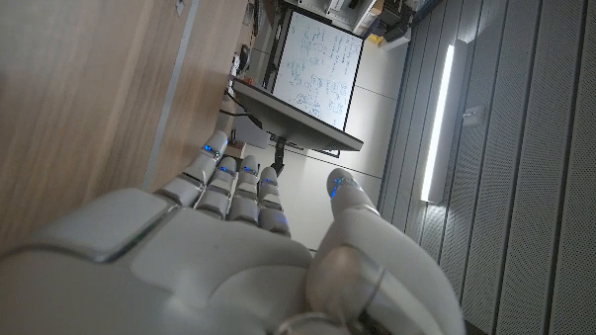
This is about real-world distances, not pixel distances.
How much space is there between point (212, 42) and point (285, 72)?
1.61m

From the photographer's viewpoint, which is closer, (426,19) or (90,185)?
(90,185)

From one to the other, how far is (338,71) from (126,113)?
198.8 cm

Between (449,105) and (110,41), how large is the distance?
1.96 metres

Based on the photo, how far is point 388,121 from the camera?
2323 millimetres

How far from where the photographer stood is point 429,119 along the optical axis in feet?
6.21

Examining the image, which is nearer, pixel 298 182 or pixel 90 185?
pixel 90 185

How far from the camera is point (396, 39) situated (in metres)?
2.05

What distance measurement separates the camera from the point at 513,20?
1.43 m

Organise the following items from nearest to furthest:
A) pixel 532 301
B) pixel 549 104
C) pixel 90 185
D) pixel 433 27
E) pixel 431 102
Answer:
1. pixel 90 185
2. pixel 532 301
3. pixel 549 104
4. pixel 431 102
5. pixel 433 27

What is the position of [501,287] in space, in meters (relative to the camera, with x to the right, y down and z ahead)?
(1.041, 0.568, 1.170)

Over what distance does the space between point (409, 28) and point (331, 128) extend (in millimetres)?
2096

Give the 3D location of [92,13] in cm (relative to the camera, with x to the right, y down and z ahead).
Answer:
(-11.9, -8.2, 12.1)

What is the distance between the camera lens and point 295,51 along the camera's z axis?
1.87 m

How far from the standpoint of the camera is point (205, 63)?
326 millimetres

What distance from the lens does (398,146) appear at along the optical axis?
2175 mm

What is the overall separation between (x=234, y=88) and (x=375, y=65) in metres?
2.15

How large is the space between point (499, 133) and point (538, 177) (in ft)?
1.04

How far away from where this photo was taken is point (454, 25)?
1878mm

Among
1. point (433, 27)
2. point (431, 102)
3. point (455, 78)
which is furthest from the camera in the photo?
point (433, 27)

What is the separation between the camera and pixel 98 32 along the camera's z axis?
0.13m

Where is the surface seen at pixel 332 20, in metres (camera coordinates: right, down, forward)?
(0.302, -1.207, 1.963)

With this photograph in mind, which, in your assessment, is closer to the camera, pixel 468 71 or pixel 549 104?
pixel 549 104
